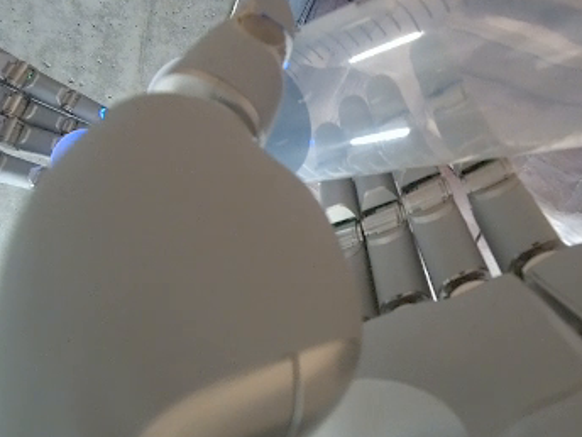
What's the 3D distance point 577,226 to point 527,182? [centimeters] 7.5
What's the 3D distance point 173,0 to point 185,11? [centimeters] 2.7
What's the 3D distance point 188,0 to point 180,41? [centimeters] 7.9
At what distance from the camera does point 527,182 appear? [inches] 16.5
